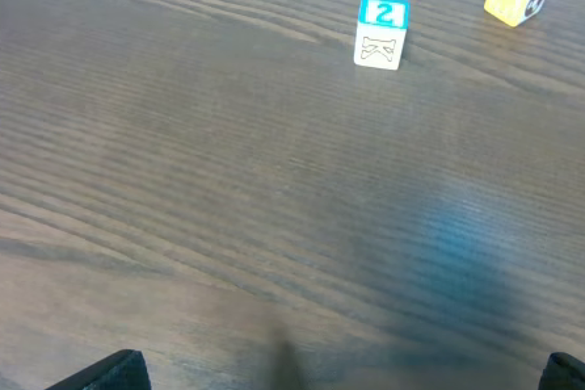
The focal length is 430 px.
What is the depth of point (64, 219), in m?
0.208
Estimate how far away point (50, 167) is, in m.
0.222
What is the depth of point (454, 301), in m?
0.199
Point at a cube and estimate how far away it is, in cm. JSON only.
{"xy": [384, 12], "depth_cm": 25.6}
